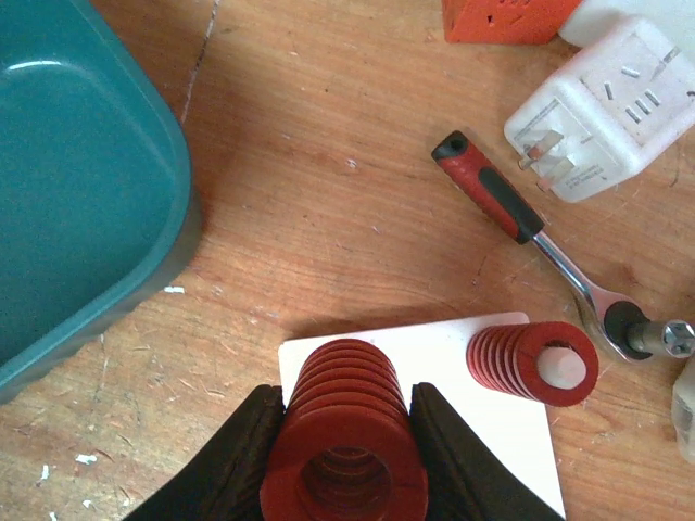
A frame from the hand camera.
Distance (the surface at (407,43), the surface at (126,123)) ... 158 mm.
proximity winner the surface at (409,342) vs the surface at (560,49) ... The surface at (409,342).
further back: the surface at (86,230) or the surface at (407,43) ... The surface at (407,43).
